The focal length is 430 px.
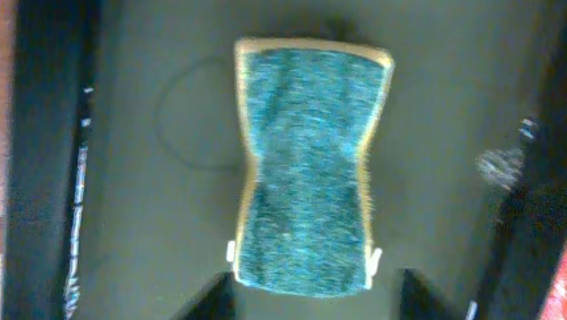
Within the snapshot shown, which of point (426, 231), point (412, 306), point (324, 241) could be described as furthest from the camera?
point (426, 231)

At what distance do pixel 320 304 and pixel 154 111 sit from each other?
10.9 cm

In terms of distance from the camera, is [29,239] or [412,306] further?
[29,239]

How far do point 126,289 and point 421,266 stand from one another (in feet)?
0.43

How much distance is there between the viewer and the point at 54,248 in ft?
0.59

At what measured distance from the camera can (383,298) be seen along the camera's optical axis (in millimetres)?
188

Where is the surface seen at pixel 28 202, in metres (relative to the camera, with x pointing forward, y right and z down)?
(0.159, -0.089, 0.015)

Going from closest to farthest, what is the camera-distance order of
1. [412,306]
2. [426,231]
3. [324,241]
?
1. [412,306]
2. [324,241]
3. [426,231]

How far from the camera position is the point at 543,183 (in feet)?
0.50

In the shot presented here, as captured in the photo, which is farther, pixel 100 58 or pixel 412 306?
pixel 100 58

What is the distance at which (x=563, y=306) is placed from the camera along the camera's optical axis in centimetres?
18.4

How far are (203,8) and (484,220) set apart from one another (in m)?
0.14

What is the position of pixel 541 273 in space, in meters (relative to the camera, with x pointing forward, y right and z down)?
(0.146, 0.092, 0.040)

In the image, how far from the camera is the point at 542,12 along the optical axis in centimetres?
15.2

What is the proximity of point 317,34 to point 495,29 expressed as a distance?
0.07 m

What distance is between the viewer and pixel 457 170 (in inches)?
6.71

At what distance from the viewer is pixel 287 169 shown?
153 millimetres

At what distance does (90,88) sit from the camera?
0.570ft

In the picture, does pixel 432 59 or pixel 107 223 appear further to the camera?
pixel 107 223

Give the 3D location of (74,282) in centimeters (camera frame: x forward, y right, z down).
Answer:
(19.7, -9.1, 5.3)

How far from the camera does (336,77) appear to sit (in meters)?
0.14

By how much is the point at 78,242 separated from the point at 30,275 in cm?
2.5
